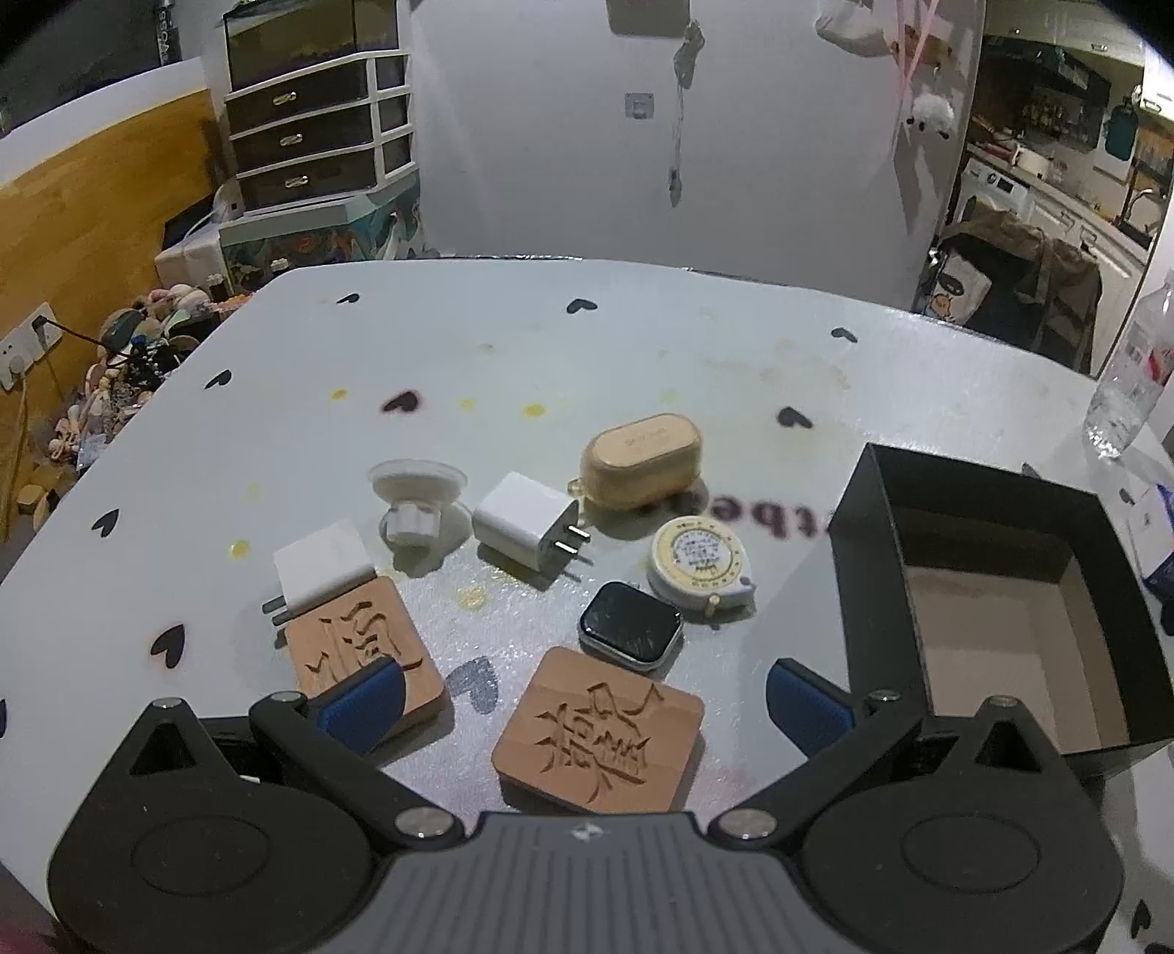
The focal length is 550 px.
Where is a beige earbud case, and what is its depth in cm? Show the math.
Pixel: (643, 463)
Edges: (579, 483), (702, 445)
Size in the image = √((702 − 579)² + (483 − 445)²) = 129 px
Real size ≈ 7.3 cm
Depth = focal length × real size ÷ size in the image = 550 × 7.3 ÷ 129 = 31.1 cm
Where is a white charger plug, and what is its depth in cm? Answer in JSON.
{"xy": [525, 529], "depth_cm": 27.6}
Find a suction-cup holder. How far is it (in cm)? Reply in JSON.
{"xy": [419, 500], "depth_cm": 28.2}
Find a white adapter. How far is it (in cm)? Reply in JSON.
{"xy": [323, 569], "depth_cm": 25.6}
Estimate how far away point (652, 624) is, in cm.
25.7
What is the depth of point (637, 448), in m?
0.296
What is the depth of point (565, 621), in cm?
27.3
